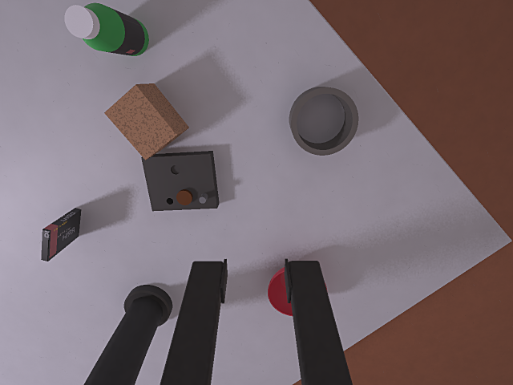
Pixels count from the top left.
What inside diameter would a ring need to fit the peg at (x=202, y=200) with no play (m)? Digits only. 0.011
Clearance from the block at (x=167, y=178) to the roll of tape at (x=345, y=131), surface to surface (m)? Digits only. 0.127
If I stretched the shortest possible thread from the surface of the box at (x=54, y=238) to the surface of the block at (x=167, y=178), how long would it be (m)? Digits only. 0.136
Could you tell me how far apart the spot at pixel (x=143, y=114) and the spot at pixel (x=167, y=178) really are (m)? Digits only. 0.115
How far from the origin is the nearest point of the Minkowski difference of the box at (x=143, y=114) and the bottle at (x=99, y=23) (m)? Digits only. 0.042
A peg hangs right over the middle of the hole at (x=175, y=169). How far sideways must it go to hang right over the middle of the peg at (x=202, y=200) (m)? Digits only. 0.062
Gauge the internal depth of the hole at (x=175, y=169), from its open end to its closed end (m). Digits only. 0.004
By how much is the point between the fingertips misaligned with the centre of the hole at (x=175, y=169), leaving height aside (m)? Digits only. 0.155
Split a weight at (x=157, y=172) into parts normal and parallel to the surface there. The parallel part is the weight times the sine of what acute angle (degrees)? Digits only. 0
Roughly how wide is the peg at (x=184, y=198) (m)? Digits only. 0.025
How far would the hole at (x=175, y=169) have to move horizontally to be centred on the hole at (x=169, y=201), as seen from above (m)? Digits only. 0.056
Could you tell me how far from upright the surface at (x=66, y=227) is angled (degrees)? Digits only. 0
